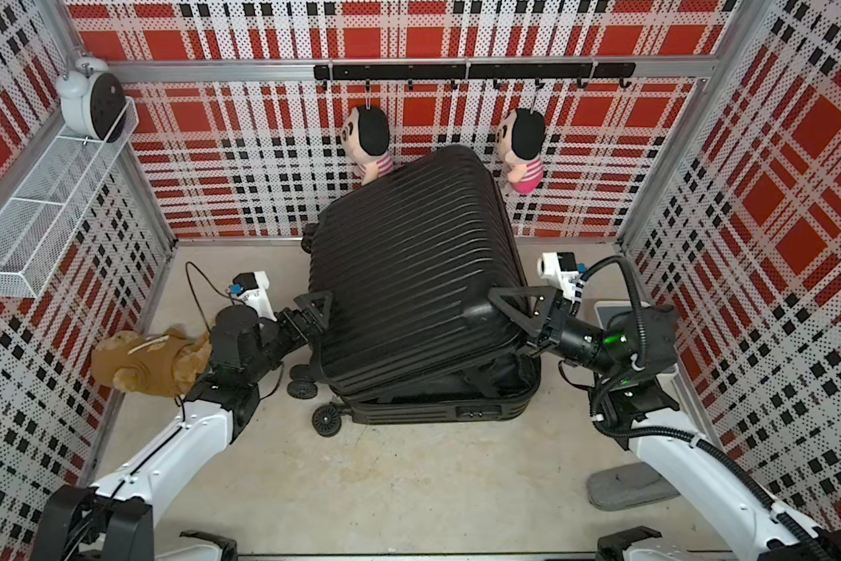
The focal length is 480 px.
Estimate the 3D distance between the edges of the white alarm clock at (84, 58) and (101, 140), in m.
0.132
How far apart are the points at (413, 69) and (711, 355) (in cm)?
81.5
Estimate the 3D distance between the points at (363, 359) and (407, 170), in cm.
37.9
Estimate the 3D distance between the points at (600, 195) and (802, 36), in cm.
47.5
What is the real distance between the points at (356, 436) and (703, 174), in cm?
87.6
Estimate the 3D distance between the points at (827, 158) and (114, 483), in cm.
102.3
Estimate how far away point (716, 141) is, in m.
0.956
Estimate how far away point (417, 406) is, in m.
0.835
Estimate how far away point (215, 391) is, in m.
0.640
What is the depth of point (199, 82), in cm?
95.5
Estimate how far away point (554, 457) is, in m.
0.890
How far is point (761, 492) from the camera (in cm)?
46.5
